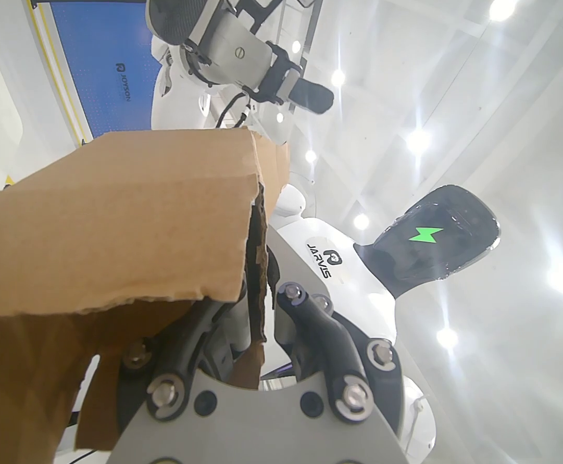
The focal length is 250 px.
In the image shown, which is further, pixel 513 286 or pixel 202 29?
pixel 513 286

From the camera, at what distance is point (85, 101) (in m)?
2.414

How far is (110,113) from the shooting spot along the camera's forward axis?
102.56 inches

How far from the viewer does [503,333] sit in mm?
2839

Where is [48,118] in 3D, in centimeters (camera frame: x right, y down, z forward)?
(-204.7, -100.3, 191.6)

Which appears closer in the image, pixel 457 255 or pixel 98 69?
pixel 457 255

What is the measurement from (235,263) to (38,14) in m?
3.263

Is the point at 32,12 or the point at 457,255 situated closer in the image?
the point at 457,255

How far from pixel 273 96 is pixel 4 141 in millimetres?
515

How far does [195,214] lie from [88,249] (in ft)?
0.103

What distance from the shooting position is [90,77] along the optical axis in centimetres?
227.9

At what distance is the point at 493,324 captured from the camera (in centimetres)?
293.1

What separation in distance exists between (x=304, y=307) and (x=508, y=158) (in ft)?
11.546

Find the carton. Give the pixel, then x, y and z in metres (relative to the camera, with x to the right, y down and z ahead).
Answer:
[98, 224], at (-0.056, -0.002, 0.071)

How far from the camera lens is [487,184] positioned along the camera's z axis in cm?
282.2

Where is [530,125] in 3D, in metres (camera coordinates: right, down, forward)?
(2.408, -1.025, 2.371)

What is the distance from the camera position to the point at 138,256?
0.214ft

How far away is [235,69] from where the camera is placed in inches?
8.10
